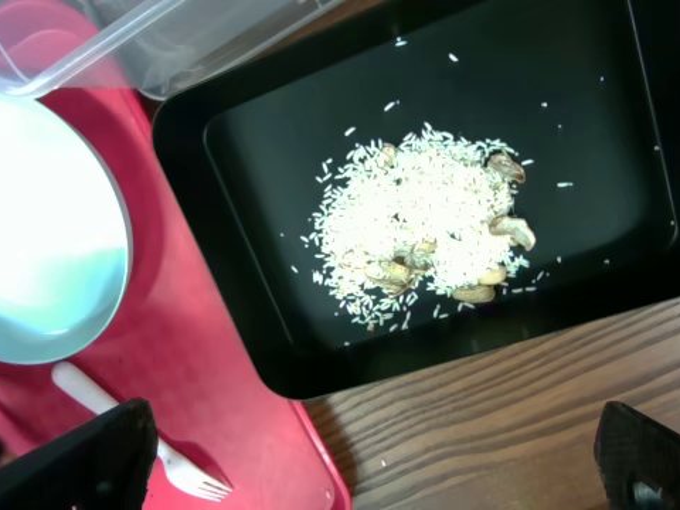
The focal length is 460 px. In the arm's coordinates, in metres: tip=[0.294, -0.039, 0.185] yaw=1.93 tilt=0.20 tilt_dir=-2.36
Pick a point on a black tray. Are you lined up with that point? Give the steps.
Black tray: pixel (248, 129)
Spot straight below the gripper: (402, 235)
Gap right in the picture ≈ -0.093 m
Gap up in the picture ≈ 0.062 m
Picture right, in the arm's axes = (cos(yaw), sin(yaw)) = (cos(1.93), sin(1.93)) = (-0.352, 0.936)
Picture up, in the arm's axes = (-sin(yaw), cos(yaw)) = (-0.936, -0.352)
Move = gap right * picture right + gap up * picture up = -0.093 * (-0.352, 0.936) + 0.062 * (-0.936, -0.352) = (-0.025, -0.109) m
New position = tip + move = (0.294, -0.039) + (-0.025, -0.109) = (0.269, -0.148) m
Distance to move = sqrt((-0.025)^2 + (-0.109)^2) = 0.112 m
Lined up (within 0.02 m)? 0.112 >= 0.02, so no
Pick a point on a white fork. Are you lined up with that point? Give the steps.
White fork: pixel (186, 475)
Spot straight below the gripper: (402, 235)
Gap right in the picture ≈ -0.158 m
Gap up in the picture ≈ -0.186 m
Picture right, in the arm's axes = (cos(yaw), sin(yaw)) = (cos(1.93), sin(1.93)) = (-0.352, 0.936)
Picture up, in the arm's axes = (-sin(yaw), cos(yaw)) = (-0.936, -0.352)
Move = gap right * picture right + gap up * picture up = -0.158 * (-0.352, 0.936) + (-0.186) * (-0.936, -0.352) = (0.230, -0.082) m
New position = tip + move = (0.294, -0.039) + (0.230, -0.082) = (0.524, -0.121) m
Distance to move = sqrt(0.230^2 + (-0.082)^2) = 0.244 m
Lined up (within 0.02 m)? 0.244 >= 0.02, so no
